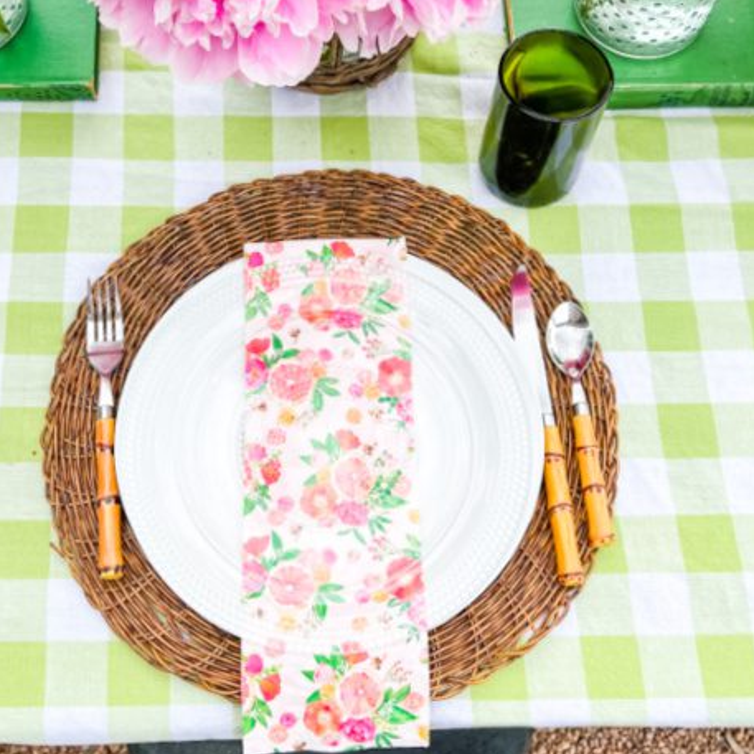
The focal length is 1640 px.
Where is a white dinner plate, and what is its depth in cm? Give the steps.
Location: (208, 442)
Edges: (116, 449), (541, 439)
Apparent size = √((541 − 116)² + (449 − 439)²) = 425 px
Real size ≈ 27.6 cm
Distance = focal length × real size ÷ apparent size = 1640 × 27.6 ÷ 425 = 106.5 cm
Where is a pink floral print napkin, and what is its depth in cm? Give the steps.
Location: (330, 499)
Edges: (325, 241), (335, 746)
Apparent size = √((335 − 325)² + (746 − 241)²) = 505 px
Real size ≈ 32.5 cm
Distance = focal length × real size ÷ apparent size = 1640 × 32.5 ÷ 505 = 105.5 cm
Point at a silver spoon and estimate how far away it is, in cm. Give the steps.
Location: (574, 365)
Edges: (565, 302), (603, 545)
Apparent size = √((603 − 565)² + (545 − 302)²) = 246 px
Real size ≈ 16.2 cm
Distance = focal length × real size ÷ apparent size = 1640 × 16.2 ÷ 246 = 108.0 cm
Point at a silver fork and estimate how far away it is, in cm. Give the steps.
Location: (108, 365)
Edges: (104, 279), (111, 579)
Apparent size = √((111 − 104)² + (579 − 279)²) = 300 px
Real size ≈ 19.6 cm
Distance = focal length × real size ÷ apparent size = 1640 × 19.6 ÷ 300 = 107.1 cm
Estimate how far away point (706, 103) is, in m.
1.172
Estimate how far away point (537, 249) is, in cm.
113.3
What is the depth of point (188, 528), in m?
1.042
